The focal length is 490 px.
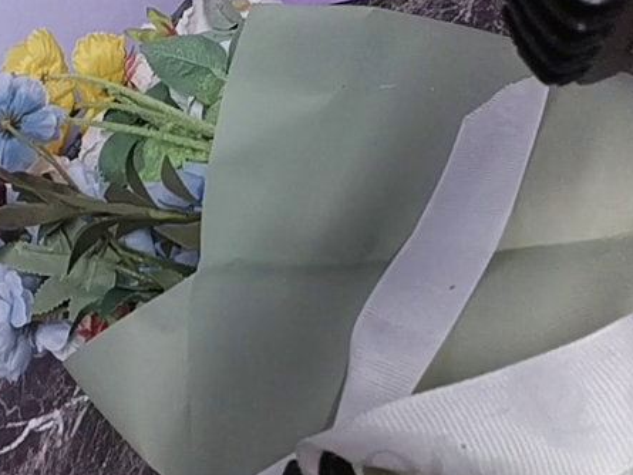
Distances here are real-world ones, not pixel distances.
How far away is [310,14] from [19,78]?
0.551 feet

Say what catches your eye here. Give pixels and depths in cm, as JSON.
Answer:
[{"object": "ribbon", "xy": [431, 287], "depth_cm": 15.7}]

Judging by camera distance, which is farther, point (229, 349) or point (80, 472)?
point (80, 472)

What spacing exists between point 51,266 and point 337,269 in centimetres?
13.0

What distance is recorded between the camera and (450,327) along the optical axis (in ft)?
0.485

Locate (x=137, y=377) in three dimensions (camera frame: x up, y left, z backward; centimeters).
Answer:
(-6.1, 7.7, -19.6)

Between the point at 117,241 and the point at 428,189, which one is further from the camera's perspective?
the point at 117,241

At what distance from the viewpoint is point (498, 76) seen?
0.173 m

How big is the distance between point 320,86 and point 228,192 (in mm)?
62

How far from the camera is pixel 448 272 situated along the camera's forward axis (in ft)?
0.515

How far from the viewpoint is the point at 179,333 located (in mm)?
194

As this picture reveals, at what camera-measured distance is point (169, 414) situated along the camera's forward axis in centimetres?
18.8

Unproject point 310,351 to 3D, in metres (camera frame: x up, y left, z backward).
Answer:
(-0.040, 0.002, -0.168)

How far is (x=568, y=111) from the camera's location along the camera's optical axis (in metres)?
0.151

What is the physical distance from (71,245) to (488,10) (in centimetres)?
25.2

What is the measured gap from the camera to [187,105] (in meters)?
0.267

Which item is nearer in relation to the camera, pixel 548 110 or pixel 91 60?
pixel 548 110

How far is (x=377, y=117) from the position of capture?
191 millimetres
